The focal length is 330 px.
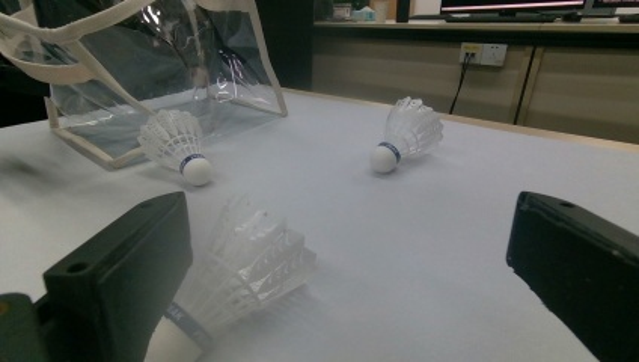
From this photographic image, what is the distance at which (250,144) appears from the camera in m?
0.389

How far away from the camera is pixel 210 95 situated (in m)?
0.419

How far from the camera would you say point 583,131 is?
119.9 cm

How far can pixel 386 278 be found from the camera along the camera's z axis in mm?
192

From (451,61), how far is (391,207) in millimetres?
1313

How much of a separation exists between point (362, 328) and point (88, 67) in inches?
11.14

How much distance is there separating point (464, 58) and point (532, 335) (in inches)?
53.94

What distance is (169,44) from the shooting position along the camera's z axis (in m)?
0.329

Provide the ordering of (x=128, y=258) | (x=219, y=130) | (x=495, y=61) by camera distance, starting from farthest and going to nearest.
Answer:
(x=495, y=61), (x=219, y=130), (x=128, y=258)

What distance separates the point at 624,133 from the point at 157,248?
1542 millimetres

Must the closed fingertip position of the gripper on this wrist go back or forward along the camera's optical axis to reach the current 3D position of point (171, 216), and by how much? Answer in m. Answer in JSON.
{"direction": "back", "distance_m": 0.037}

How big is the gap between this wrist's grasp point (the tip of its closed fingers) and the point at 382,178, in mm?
198

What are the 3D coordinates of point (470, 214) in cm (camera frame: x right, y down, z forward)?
(11.5, 2.6, 24.7)

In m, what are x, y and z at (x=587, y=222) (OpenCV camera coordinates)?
(0.053, 0.008, 0.064)

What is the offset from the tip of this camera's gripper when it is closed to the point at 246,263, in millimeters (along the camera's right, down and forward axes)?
(-42, 31, 37)

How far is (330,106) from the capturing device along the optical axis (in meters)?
0.523

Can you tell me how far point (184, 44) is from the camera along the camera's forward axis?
0.353m

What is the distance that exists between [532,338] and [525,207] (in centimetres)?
11.7

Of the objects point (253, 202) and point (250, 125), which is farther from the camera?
point (250, 125)

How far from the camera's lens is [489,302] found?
0.174 meters

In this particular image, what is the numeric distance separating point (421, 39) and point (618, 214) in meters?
1.335

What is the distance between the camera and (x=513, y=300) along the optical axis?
0.175 m

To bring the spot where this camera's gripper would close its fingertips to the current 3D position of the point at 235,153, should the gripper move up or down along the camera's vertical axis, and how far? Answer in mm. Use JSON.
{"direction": "up", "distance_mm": 37}

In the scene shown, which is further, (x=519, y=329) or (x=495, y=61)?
(x=495, y=61)

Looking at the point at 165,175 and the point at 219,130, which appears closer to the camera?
the point at 165,175

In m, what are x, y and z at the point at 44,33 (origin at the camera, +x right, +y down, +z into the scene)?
(-0.202, -0.108, 0.239)

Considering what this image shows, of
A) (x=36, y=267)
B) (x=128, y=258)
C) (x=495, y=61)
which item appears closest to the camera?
(x=128, y=258)
